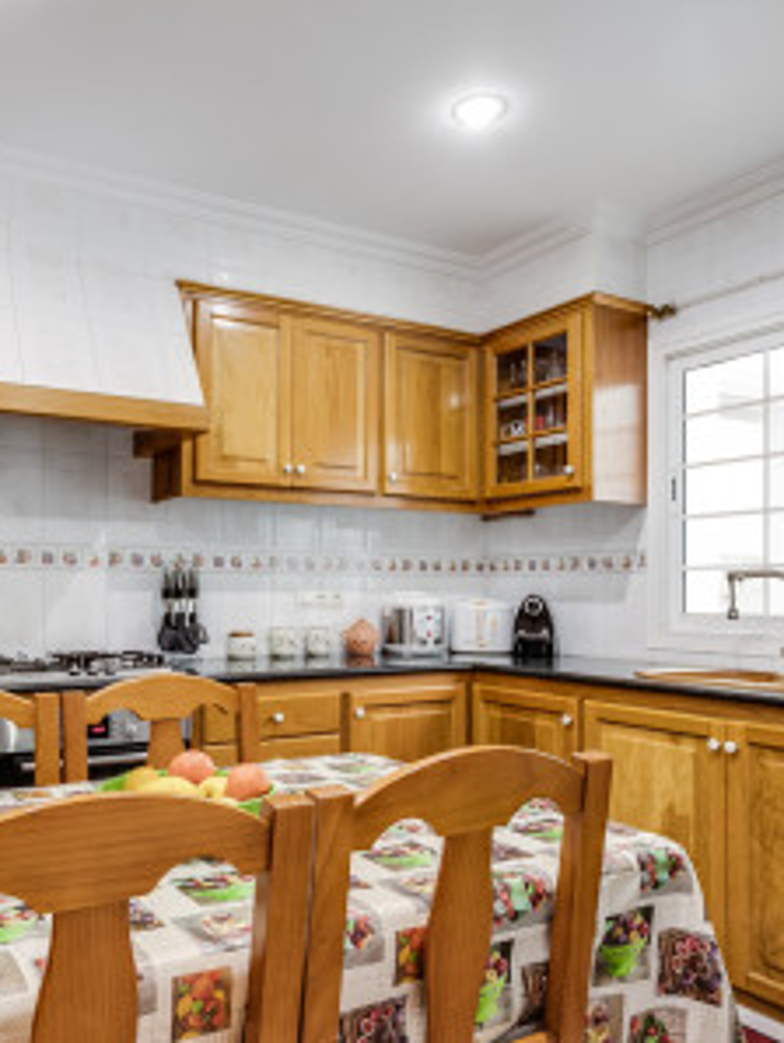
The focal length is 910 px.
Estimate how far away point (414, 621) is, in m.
3.645
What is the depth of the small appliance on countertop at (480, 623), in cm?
374.4
